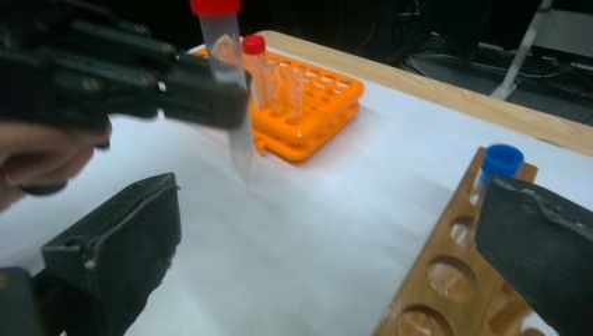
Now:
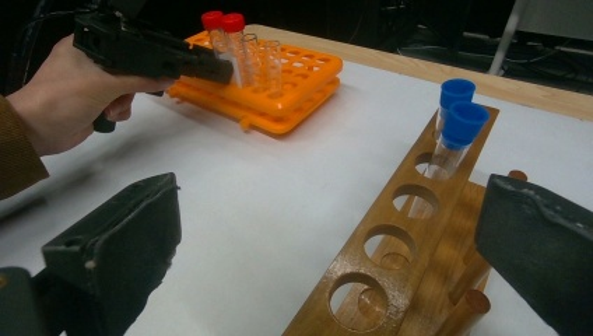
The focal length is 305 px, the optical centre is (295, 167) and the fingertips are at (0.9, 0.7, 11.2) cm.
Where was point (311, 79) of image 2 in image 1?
[332, 104]
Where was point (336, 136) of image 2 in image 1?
[355, 165]
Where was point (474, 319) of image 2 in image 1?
out of view
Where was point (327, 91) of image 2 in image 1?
[347, 115]
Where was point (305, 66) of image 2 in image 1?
[325, 88]
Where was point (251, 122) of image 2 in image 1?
[266, 145]
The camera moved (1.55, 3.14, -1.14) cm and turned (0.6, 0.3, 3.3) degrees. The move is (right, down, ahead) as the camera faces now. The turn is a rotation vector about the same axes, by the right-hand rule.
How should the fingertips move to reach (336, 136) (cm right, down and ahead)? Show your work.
Match in image 1: (355, 165)
Lens distortion: small
Corrected for the turn = (355, 165) rotated by (-0.6, -0.3, -3.3) degrees = (353, 165)
Disparity in y = 165 - 136 = 29 px
Pixels from centre = 165 - 167 = -2 px
Depth = (focal length * move down - pixels from centre * move ahead) / disparity = (305 * 3.14 - (-2) * (-1.14)) / 29 = (957.7 - 2.28) / 29 = 955.42 / 29 = 32.9 cm
Right of the camera = (x - centre x) * depth / focal length = (336 - 295) * 32.9 / 305 = 4.4 cm
Down from the camera = (y - centre y) * depth / focal length = (136 - 167) * 32.9 / 305 = -3.3 cm
Offset = (right, down, depth) - fingertips = (4.4, -3.3, 32.9) - (0.9, 0.7, 11.2) = (3.5, -4.0, 21.7) cm
Between the fingers? no
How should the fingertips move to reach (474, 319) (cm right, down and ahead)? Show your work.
Match in image 1: out of view, so can't triangulate
Depth ~ 12.8 cm
Right of the camera = (x - centre x) * depth / focal length = (474 - 295) * 12.8 / 305 = 7.5 cm
Down from the camera = (y - centre y) * depth / focal length = (319 - 167) * 12.8 / 305 = 6.4 cm
Offset = (right, down, depth) - fingertips = (7.5, 6.4, 12.8) - (0.9, 0.7, 11.2) = (6.6, 5.7, 1.6) cm
Between the fingers? no
